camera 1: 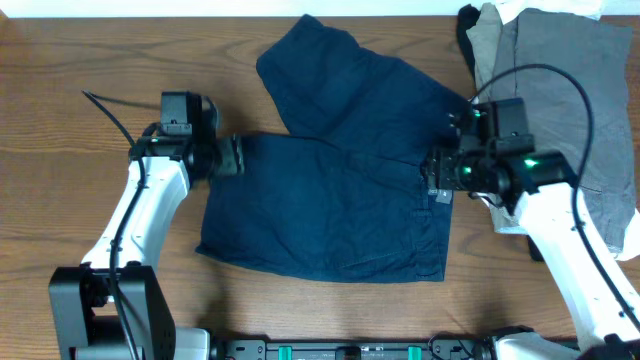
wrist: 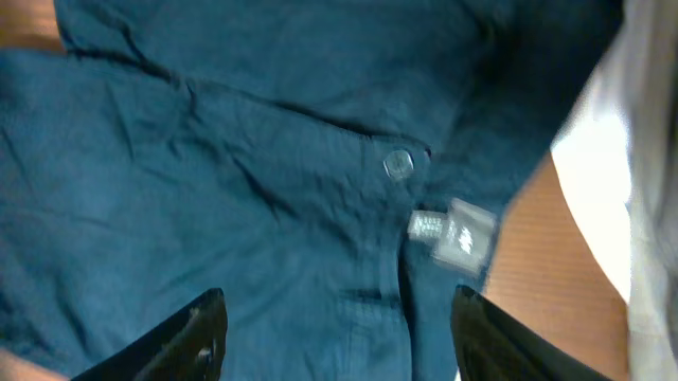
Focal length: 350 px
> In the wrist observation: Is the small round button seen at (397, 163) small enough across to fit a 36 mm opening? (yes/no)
yes
